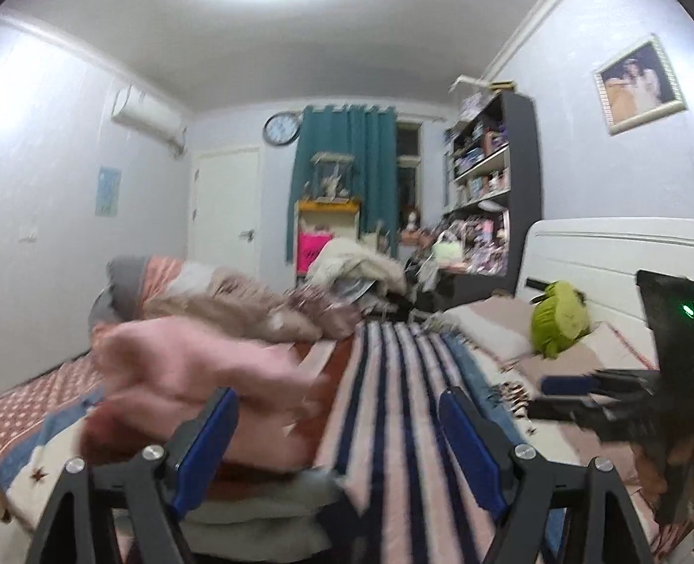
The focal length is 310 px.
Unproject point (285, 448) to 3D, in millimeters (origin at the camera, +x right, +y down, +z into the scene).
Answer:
(-45, 120, 193)

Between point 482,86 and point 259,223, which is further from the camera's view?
point 259,223

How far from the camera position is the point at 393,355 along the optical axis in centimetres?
112.2

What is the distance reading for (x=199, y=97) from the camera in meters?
2.751

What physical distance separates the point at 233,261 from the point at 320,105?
2063mm

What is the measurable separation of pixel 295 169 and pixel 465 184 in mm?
1749

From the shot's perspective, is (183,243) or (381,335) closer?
(381,335)

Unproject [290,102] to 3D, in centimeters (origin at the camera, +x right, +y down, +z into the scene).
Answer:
(-64.5, -213.4, 310.4)

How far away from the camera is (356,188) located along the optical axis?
10.111 ft

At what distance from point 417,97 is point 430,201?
121.8cm

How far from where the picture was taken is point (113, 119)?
1802 mm

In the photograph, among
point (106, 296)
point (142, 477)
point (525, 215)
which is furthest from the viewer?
point (525, 215)

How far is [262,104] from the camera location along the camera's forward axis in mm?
3123

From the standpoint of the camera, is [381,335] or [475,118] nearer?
[381,335]

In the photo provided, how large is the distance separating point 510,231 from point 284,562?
6.041ft

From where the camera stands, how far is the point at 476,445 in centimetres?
8.2

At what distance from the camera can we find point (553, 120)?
4.321ft

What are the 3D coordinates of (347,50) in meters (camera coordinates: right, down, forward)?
(0.013, -2.052, 2.109)

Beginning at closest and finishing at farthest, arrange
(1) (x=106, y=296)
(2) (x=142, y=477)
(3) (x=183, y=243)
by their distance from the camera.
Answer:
(2) (x=142, y=477) < (1) (x=106, y=296) < (3) (x=183, y=243)

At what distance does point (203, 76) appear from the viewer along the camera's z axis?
2320mm

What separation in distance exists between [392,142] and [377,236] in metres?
1.056

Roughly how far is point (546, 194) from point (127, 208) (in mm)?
3347

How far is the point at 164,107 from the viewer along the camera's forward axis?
7.635 ft
